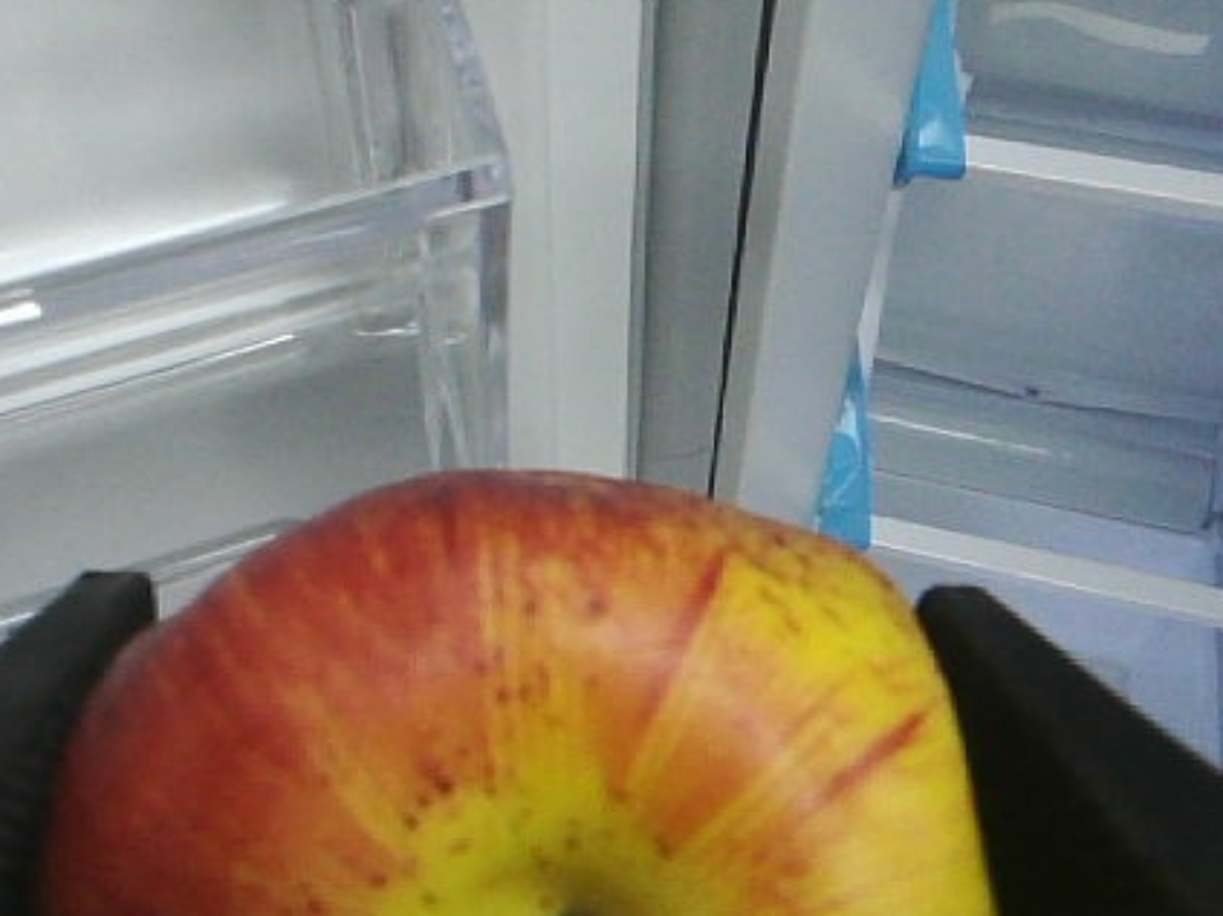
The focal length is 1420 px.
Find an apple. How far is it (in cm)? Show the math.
Pixel: (516, 770)
Edge pixels: (65, 768), (964, 768)
Apparent size = 964 - 65 = 899 px
Actual size ≈ 5.9 cm
Depth = focal length * actual size / apparent size = 1420 * 5.9 / 899 = 9.3 cm
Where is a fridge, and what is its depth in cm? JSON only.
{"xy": [200, 111], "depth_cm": 21.8}
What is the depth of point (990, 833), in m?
0.094
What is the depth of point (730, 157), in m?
0.274
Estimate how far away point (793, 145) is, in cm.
28.0
